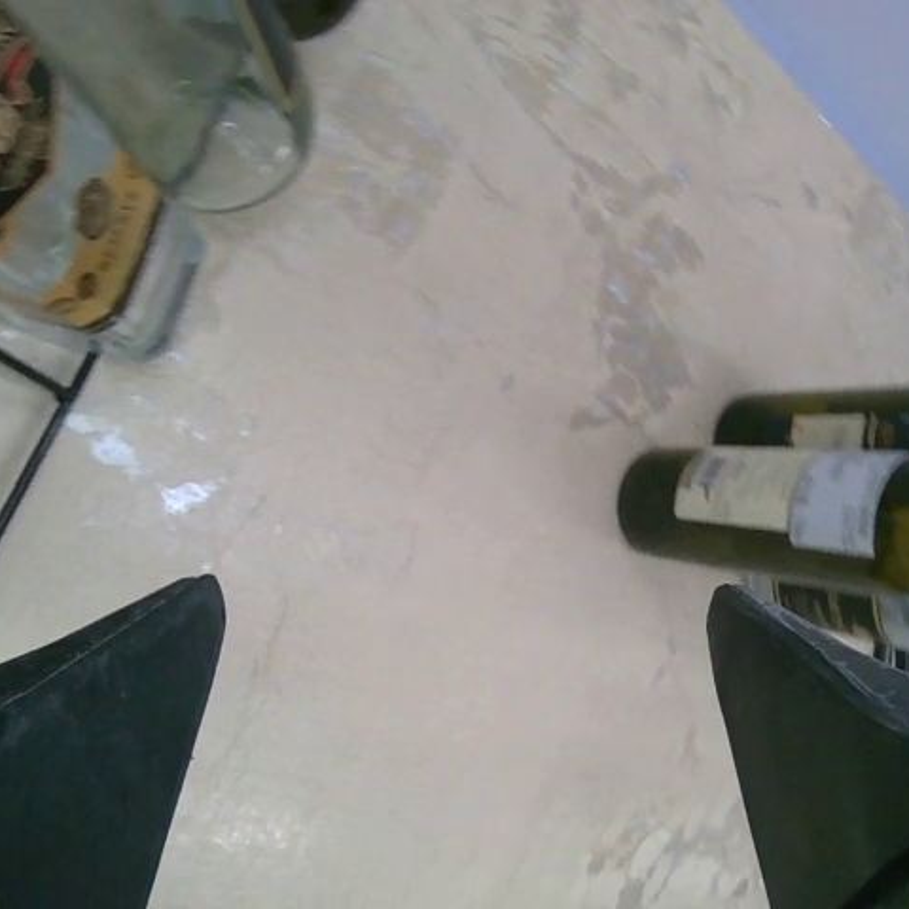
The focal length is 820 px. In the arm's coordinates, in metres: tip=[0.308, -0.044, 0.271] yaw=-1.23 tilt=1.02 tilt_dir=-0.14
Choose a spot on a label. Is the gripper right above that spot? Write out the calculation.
Label: at (837, 497)
Spot straight below the gripper: (125, 522)
Offset right in the picture ≈ 0.295 m
Offset up in the picture ≈ 0.013 m
Picture right, in the arm's axes = (cos(yaw), sin(yaw)) = (cos(-1.23), sin(-1.23)) = (0.334, -0.942)
Picture up, in the arm's axes = (-sin(yaw), cos(yaw)) = (0.942, 0.334)
Move = offset right * picture right + offset up * picture up = 0.295 * (0.334, -0.942) + 0.013 * (0.942, 0.334) = (0.111, -0.274) m
New position = tip + move = (0.308, -0.044) + (0.111, -0.274) = (0.419, -0.318) m
Distance to move = sqrt(0.111^2 + (-0.274)^2) = 0.296 m
Lined up (within 0.02 m)? 0.296 >= 0.02, so no
